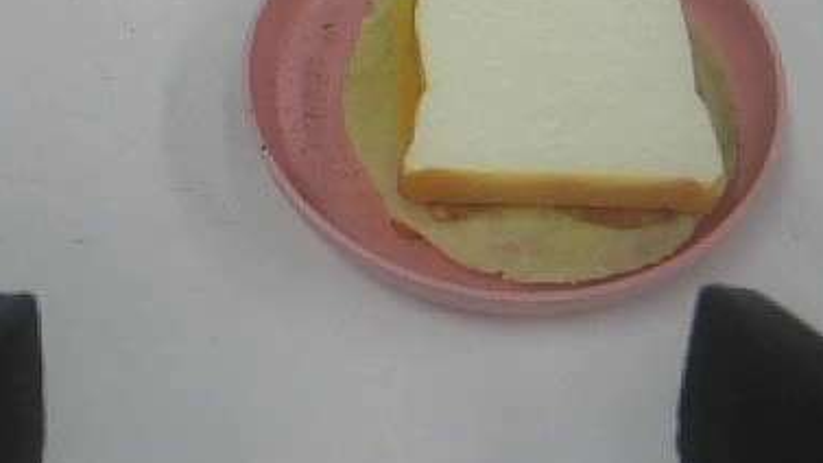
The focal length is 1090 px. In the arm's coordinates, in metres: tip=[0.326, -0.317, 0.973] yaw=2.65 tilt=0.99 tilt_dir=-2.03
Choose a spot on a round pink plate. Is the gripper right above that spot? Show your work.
Round pink plate: at (306, 73)
Spot straight below the gripper: below the picture
Error right in the picture ≈ -0.027 m
Error up in the picture ≈ 0.222 m
Picture right, in the arm's axes = (cos(yaw), sin(yaw)) = (cos(2.65), sin(2.65)) = (-0.882, 0.472)
Picture up, in the arm's axes = (-sin(yaw), cos(yaw)) = (-0.472, -0.882)
Move = error right · picture right + error up · picture up = -0.027 · (-0.882, 0.472) + 0.222 · (-0.472, -0.882) = (-0.081, -0.209) m
Goal = tip + move = (0.326, -0.317) + (-0.081, -0.209) = (0.245, -0.526) m
Distance to move = √((-0.081)² + (-0.209)²) = 0.224 m
Lined up (within 0.02 m)? 0.224 ≥ 0.02, so no
